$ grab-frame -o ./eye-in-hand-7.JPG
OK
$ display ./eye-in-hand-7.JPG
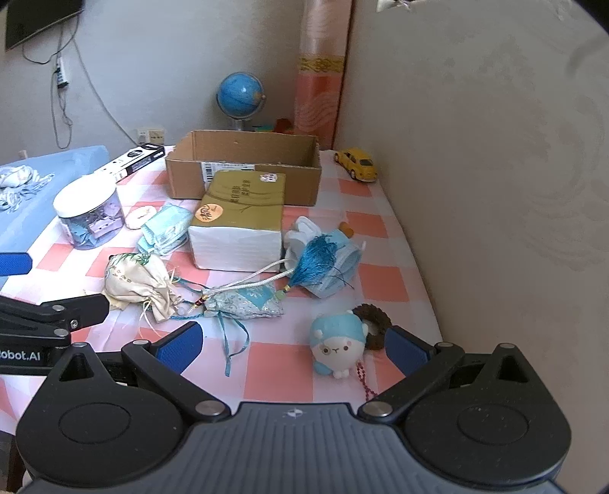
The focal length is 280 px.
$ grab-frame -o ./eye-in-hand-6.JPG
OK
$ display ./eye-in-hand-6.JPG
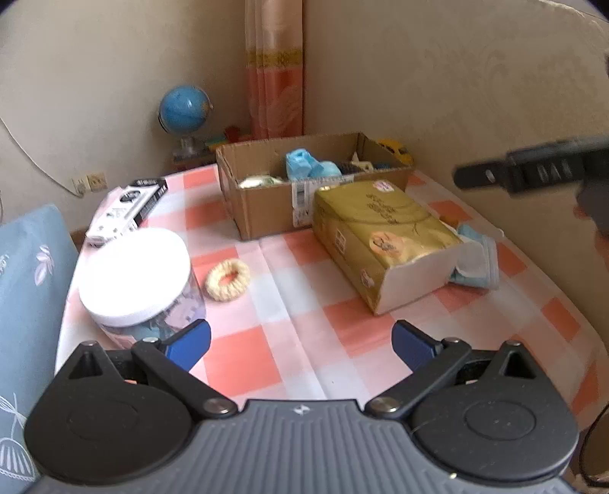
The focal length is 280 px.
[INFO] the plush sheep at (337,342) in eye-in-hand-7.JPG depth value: 20.8 centimetres
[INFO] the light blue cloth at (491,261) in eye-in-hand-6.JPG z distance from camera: 25.6 centimetres
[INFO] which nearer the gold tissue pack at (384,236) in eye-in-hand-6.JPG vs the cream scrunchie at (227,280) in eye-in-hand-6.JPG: the gold tissue pack
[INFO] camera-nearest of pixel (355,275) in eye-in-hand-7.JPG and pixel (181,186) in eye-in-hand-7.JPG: pixel (355,275) in eye-in-hand-7.JPG
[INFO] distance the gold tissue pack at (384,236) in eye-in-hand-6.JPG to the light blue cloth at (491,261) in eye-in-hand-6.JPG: 13.7 centimetres
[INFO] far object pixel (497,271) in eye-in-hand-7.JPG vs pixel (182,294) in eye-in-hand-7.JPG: pixel (182,294) in eye-in-hand-7.JPG
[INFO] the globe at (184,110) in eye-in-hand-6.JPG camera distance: 88.6 centimetres
